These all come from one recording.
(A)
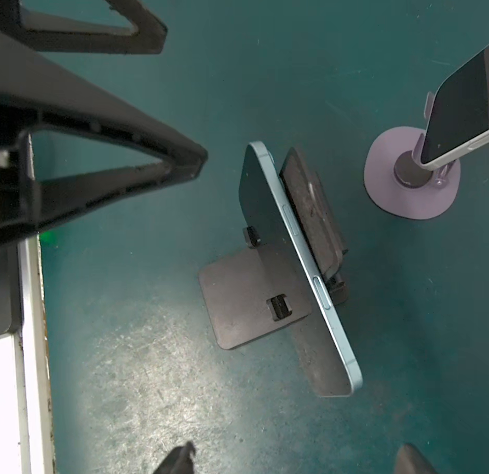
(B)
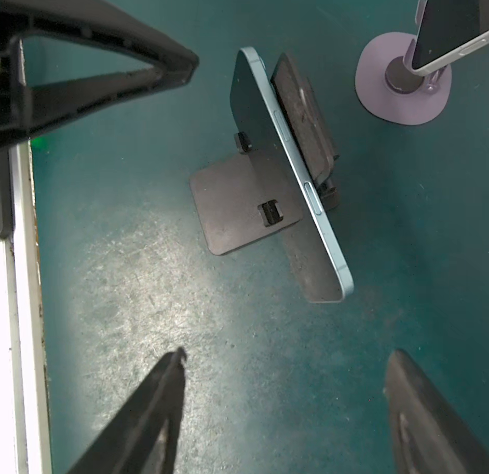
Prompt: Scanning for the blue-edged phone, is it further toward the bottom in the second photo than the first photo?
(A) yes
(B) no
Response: (B)

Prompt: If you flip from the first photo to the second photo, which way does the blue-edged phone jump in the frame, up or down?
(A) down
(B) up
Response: (B)

